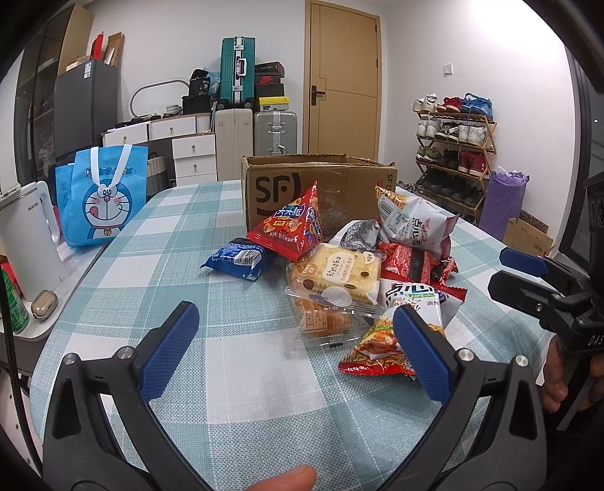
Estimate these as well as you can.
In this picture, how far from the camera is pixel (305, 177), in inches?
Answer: Close to 13.0 inches.
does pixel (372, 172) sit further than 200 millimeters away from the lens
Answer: Yes
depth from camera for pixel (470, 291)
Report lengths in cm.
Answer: Estimated at 26.8 centimeters.
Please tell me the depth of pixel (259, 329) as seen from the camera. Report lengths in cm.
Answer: Its depth is about 22.6 centimeters.
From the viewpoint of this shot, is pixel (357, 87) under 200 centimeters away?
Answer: No
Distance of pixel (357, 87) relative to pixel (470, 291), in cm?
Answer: Best guess: 307.5 centimeters.
